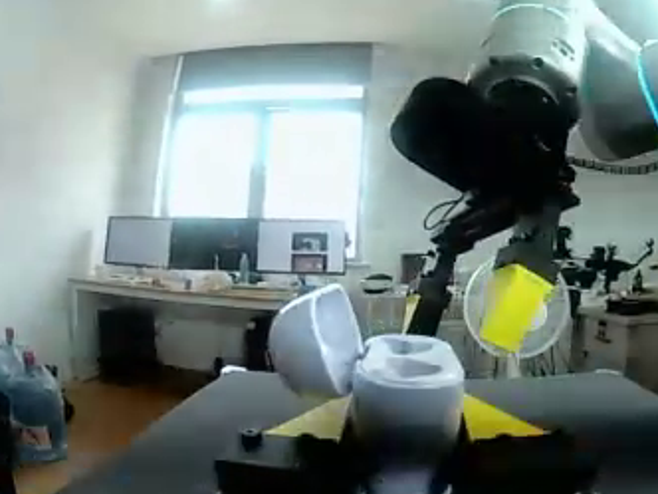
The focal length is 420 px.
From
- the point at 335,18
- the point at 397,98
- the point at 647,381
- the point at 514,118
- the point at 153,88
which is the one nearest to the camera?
the point at 514,118

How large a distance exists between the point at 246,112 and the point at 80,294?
6.130ft

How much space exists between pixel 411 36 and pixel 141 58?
2236 mm

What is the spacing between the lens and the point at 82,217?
8.534 feet

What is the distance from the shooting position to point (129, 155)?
3.11m

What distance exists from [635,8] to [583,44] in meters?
2.78

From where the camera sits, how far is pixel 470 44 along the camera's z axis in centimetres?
274.2

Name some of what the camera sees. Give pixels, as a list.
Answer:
- case (405, 393)

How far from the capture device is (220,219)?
104.29 inches

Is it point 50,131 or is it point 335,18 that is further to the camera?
point 335,18

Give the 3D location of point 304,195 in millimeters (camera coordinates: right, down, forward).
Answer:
(-185, -375, 3047)

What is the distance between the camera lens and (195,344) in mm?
2944

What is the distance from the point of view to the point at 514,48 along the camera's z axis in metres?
0.26

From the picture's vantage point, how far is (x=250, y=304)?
213.4 cm

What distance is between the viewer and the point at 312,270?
2521 millimetres

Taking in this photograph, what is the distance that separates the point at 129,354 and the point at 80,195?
1.21 m

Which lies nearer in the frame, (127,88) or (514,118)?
(514,118)

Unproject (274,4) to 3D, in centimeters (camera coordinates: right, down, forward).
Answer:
(-42.5, -159.7, 244.6)
